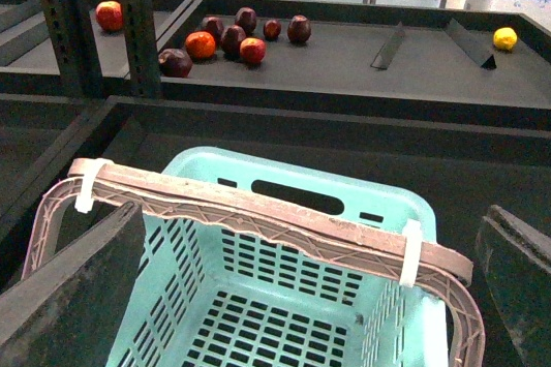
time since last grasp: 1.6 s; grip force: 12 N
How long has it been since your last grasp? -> It has been 1.6 s since my last grasp.
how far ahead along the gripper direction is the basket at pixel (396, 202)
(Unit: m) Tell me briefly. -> 0.246 m forward.
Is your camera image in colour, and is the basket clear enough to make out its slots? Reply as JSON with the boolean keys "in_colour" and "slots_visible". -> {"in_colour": true, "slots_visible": true}
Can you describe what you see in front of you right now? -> A mint-green plastic basket with slotted sides sits close to me, with a pinkish-brown band held by two white ties stretching across the view in front of it. Behind it are dark shelf-like surfaces, where a group of red and dark red fruit-like objects lies toward the left and a single yellow one sits at the far right. Dark gripper-like parts show at the left and right edges of my view.
